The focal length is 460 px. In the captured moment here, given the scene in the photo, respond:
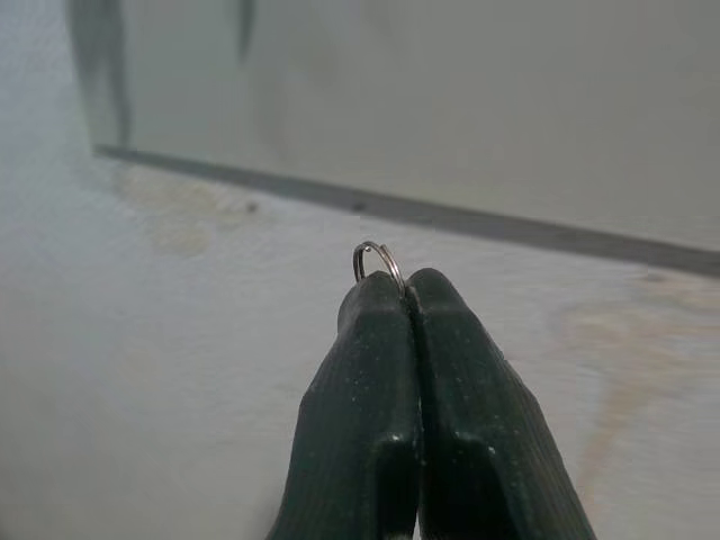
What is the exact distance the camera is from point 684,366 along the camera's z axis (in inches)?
6.50

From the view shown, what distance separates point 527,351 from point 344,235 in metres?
0.088

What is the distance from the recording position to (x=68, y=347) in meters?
0.306

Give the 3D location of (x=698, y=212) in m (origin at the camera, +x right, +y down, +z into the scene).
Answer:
(0.104, -0.017, 0.140)

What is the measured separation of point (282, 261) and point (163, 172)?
6.8 centimetres

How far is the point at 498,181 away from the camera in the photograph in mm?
156

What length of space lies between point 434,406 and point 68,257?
10.59 inches

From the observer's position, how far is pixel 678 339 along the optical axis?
0.528 ft

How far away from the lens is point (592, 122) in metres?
0.138

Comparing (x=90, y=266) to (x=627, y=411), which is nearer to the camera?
(x=627, y=411)

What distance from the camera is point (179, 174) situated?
0.672ft

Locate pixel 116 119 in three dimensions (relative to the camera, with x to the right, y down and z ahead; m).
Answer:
(-0.109, -0.065, 0.202)

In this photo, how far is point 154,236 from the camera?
0.751ft

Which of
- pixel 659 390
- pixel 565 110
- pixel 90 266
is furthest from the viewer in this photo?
pixel 90 266

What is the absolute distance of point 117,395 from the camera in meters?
0.312

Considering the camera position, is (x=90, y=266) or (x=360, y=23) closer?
(x=360, y=23)

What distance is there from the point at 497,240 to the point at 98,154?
0.187 m

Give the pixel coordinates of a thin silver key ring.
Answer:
(377, 258)
